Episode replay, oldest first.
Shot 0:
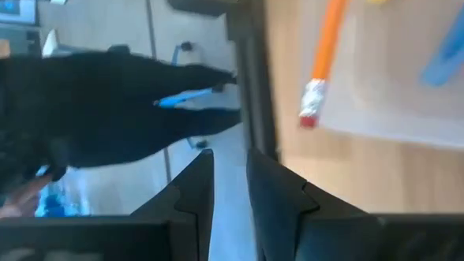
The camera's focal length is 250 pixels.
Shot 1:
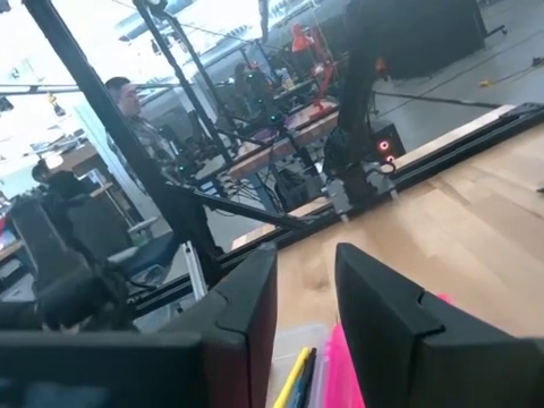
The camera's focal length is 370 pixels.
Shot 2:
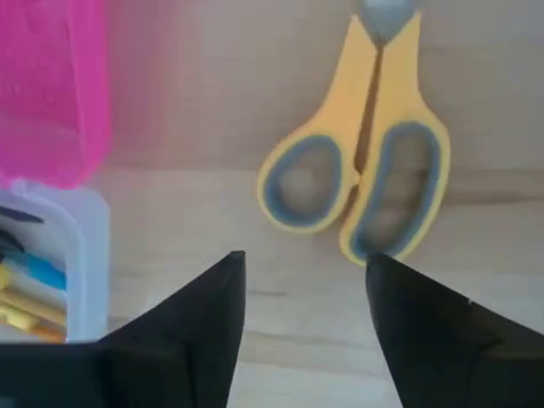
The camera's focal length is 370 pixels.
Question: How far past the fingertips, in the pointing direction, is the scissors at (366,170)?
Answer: Approximately 1.9 inches

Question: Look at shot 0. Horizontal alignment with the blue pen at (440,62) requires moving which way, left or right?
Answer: Right

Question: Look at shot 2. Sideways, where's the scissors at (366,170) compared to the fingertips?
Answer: 1.1 inches right

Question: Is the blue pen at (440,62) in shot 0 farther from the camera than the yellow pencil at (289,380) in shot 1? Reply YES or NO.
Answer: NO

